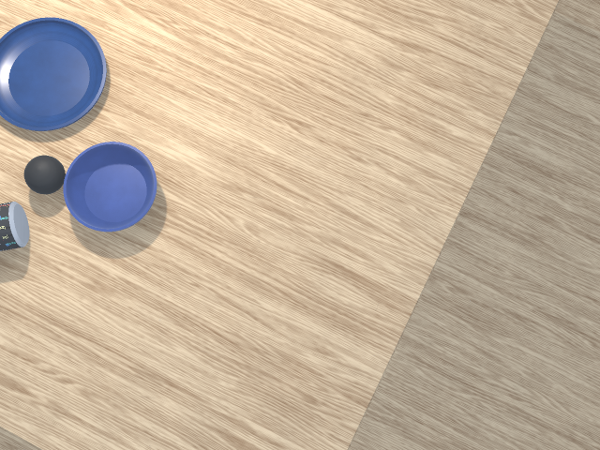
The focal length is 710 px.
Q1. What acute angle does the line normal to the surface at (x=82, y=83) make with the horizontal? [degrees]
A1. 90

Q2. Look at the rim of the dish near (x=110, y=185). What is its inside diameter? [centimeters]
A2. 12.6

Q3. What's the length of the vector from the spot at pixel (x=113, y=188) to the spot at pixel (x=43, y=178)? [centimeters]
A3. 10.0

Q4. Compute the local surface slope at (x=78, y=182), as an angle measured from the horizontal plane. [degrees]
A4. 55

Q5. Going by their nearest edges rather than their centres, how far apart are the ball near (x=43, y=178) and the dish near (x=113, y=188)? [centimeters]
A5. 0.5

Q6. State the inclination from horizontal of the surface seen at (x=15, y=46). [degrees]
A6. 22

